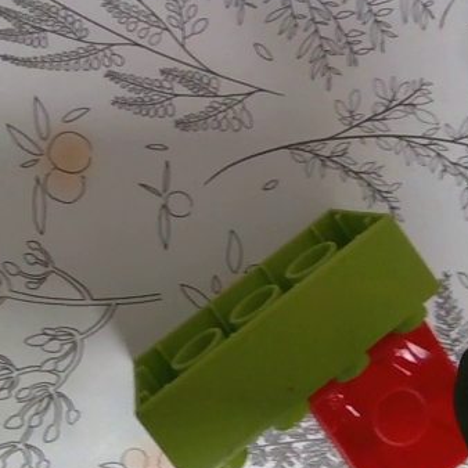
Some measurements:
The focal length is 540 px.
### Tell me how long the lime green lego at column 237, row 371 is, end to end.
I make the lime green lego at column 237, row 371 about 6.3 centimeters.

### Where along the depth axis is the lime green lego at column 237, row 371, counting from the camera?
About 10.5 centimeters.

